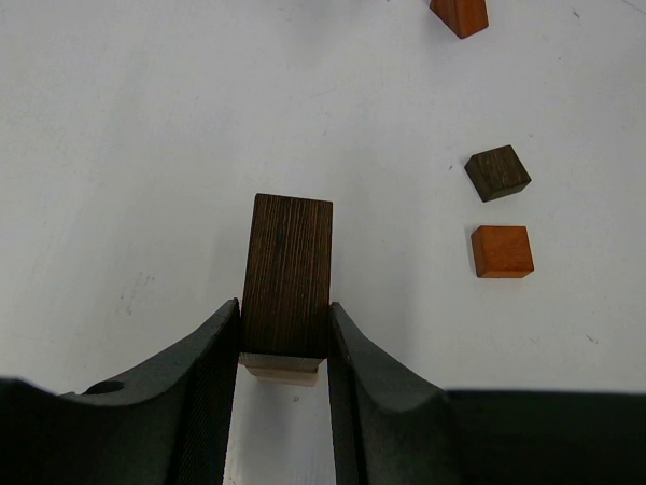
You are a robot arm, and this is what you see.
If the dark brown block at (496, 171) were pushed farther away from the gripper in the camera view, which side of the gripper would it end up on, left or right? Right
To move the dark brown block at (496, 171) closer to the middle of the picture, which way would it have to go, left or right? Left
